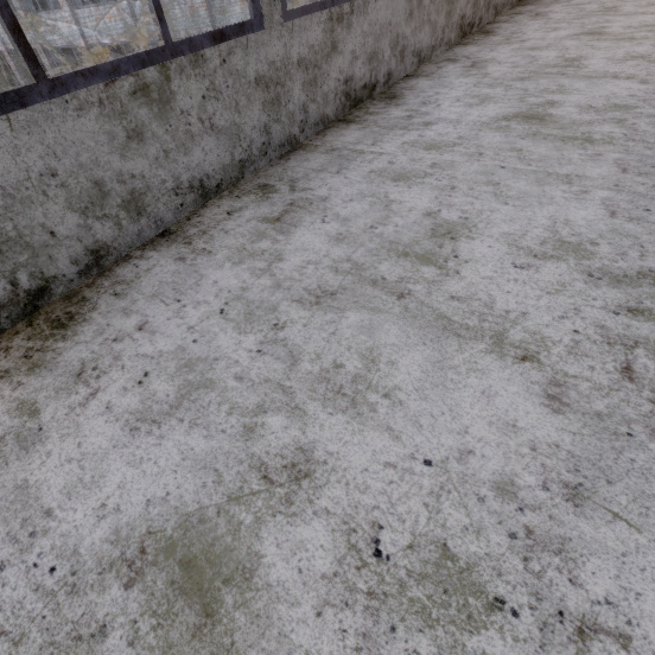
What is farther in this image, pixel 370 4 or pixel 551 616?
pixel 370 4

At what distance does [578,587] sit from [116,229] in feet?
7.74

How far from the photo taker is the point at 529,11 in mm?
6175

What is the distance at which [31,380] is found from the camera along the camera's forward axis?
1511 millimetres

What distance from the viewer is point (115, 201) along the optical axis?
197 centimetres

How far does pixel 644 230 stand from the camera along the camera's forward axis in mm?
1806

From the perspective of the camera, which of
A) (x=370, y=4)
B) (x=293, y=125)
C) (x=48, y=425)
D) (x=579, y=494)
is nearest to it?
(x=579, y=494)

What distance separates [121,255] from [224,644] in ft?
6.30

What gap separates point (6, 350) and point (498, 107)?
378 centimetres

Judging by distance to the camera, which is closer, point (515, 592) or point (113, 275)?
point (515, 592)

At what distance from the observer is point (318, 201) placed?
2.34 metres

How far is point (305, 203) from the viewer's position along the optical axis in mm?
2337

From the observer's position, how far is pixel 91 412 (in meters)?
1.37

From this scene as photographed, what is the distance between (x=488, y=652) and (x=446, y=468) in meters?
0.40

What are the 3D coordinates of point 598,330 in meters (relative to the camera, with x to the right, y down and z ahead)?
(0.98, 0.01, 1.42)

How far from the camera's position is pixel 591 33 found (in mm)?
4601

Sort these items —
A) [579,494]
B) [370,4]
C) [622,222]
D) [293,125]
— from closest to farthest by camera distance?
[579,494], [622,222], [293,125], [370,4]

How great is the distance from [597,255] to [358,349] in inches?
45.8

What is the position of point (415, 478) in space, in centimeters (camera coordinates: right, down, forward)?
(25, 43, 111)

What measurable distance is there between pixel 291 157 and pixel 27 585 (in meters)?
2.81

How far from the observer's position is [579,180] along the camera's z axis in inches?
85.9

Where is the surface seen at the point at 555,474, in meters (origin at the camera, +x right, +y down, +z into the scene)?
(0.62, 0.40, 1.09)

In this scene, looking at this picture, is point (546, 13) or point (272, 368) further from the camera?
point (546, 13)
